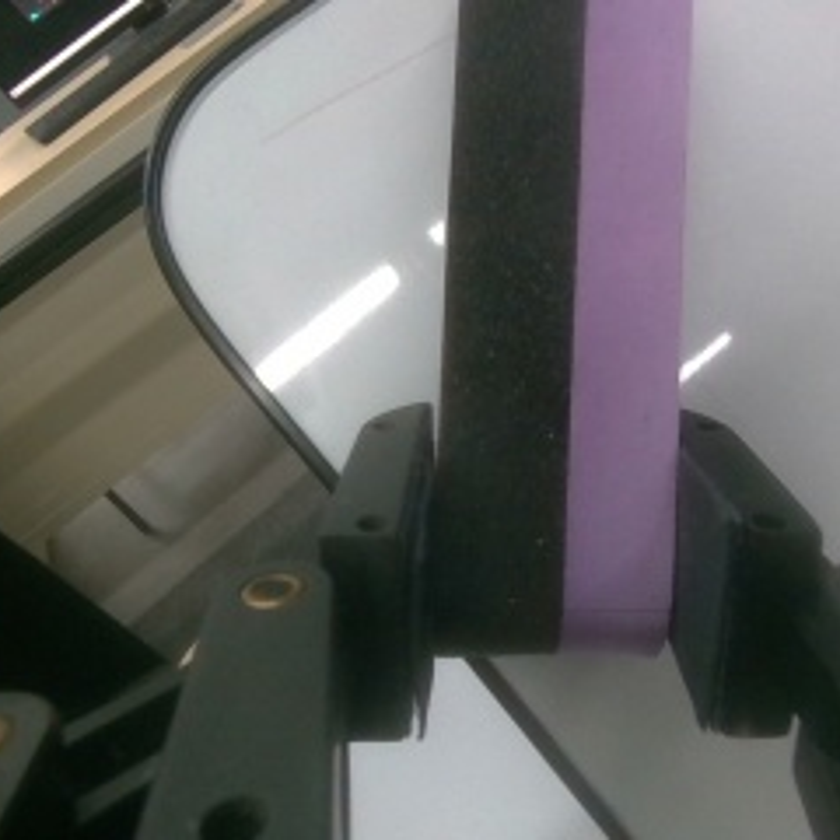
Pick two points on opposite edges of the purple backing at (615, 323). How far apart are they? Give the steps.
Actual span ≈ 1.2 cm
Edge pixels: (574, 322), (675, 326)
Apparent span = √((675 - 574)² + (326 - 322)²) = 101 px
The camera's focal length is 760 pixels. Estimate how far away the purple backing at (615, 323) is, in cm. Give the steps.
Distance from the camera = focal length × actual span / apparent span = 760 × 1.2 / 101 = 9.0 cm
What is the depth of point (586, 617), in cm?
9.0
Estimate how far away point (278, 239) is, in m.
0.138
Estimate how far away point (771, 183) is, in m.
0.141
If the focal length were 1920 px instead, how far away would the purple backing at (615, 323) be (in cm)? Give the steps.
Distance from the camera = focal length × actual span / apparent span = 1920 × 1.2 / 101 = 22.8 cm
